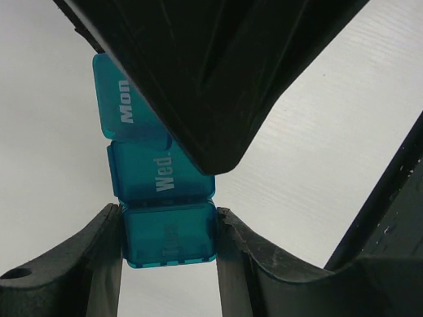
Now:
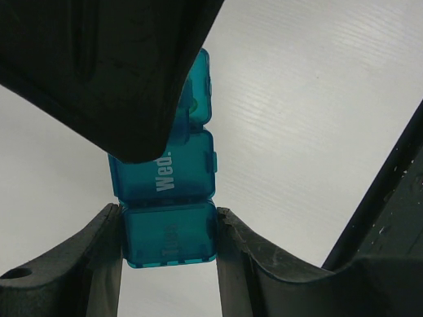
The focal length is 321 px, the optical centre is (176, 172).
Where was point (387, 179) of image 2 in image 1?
[393, 178]
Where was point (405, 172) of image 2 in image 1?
[411, 171]
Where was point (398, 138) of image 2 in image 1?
[405, 137]
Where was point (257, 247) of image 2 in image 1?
on the gripper
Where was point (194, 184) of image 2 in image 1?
moved
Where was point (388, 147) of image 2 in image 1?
[394, 146]
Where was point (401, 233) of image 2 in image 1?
[406, 233]
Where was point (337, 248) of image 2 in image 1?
[341, 248]
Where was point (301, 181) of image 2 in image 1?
[305, 179]
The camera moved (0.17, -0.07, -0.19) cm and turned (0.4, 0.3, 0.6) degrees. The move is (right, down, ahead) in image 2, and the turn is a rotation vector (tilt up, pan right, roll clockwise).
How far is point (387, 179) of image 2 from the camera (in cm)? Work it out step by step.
In image 1: (393, 178)
Lens distortion: small
With the camera's turn undone = (393, 178) rotated by (-0.4, -0.3, -0.6) degrees = (391, 178)
Disparity in x = 391 - 387 = 4 px, too small to triangulate
Depth ~ 27.1 cm
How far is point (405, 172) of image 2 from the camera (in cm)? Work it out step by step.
In image 1: (411, 171)
Lens distortion: small
With the camera's turn undone = (411, 171) rotated by (-0.4, -0.3, -0.6) degrees = (408, 171)
Disparity in x = 408 - 405 = 3 px, too small to triangulate
Depth ~ 26.7 cm
